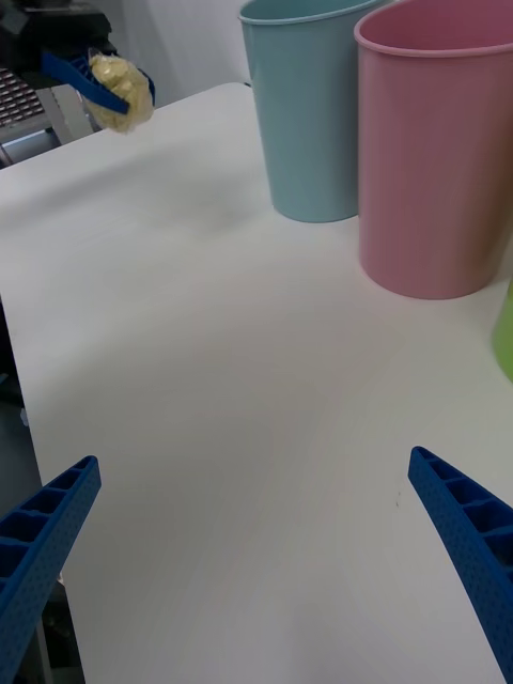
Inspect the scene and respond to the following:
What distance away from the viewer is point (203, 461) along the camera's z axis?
0.343m

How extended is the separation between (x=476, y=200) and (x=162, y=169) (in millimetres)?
532

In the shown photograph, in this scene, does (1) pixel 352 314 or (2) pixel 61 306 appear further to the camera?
(2) pixel 61 306

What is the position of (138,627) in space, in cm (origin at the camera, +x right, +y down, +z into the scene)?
(-7.5, 18.6, 27.3)

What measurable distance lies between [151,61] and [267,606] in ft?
5.404

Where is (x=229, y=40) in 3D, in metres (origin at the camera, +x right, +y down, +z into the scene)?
(-0.051, -0.675, 0.918)

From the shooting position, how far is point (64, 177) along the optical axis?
75.9 cm

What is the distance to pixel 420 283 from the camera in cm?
41.1

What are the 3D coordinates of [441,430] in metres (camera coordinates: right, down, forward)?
(0.149, 0.067, 0.328)

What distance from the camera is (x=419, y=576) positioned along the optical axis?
266 mm

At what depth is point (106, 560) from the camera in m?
0.303

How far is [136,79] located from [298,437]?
0.378 metres

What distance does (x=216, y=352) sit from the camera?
16.42 inches

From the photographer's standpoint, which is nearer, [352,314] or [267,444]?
[267,444]

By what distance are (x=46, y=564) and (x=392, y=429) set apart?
0.280 metres

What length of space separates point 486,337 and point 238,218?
0.345 metres

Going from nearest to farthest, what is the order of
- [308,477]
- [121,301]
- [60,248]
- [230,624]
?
[230,624] → [308,477] → [121,301] → [60,248]

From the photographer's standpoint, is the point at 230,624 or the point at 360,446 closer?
the point at 230,624

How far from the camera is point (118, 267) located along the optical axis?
538 millimetres

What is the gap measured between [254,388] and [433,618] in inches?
8.31

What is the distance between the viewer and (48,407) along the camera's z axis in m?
0.405

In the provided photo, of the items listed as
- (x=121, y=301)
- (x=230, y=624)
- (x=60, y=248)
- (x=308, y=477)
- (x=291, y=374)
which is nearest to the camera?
(x=230, y=624)

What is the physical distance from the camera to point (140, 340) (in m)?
0.443
